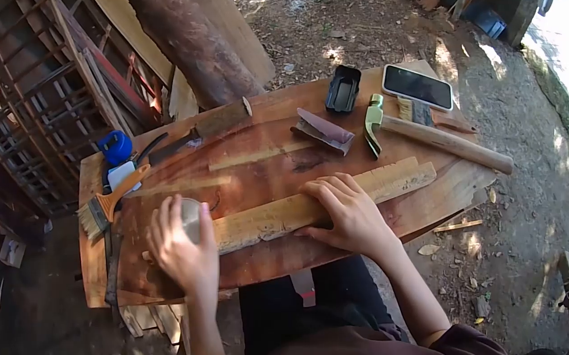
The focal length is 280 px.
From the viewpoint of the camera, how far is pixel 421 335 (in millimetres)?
362

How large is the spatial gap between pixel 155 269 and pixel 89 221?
0.571ft

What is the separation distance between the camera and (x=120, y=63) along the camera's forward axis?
1224 millimetres

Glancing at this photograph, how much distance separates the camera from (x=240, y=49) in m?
1.302

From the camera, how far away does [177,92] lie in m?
1.299

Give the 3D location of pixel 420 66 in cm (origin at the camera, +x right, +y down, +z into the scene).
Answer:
(29.7, -24.0, 51.1)

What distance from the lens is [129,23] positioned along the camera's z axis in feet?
3.113

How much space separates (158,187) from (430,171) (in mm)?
454

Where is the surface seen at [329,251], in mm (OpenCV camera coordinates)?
(66, 109, 390)

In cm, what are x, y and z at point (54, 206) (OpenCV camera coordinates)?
(-153.3, 20.9, 134.4)

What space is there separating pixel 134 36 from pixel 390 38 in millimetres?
1667

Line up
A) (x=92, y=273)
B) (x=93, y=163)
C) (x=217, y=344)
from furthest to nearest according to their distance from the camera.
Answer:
(x=93, y=163) > (x=92, y=273) > (x=217, y=344)

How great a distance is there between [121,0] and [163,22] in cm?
24.6

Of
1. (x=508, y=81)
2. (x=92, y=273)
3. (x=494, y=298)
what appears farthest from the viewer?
(x=508, y=81)

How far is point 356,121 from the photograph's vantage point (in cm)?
46.6

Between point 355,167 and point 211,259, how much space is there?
264 millimetres

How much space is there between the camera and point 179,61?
1.155m

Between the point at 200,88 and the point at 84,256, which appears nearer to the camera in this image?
the point at 84,256

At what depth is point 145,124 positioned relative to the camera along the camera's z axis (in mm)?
1487

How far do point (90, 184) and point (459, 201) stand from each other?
704mm

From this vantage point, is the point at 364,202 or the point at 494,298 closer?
the point at 364,202

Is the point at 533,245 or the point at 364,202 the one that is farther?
the point at 533,245

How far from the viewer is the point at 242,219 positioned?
0.385 meters
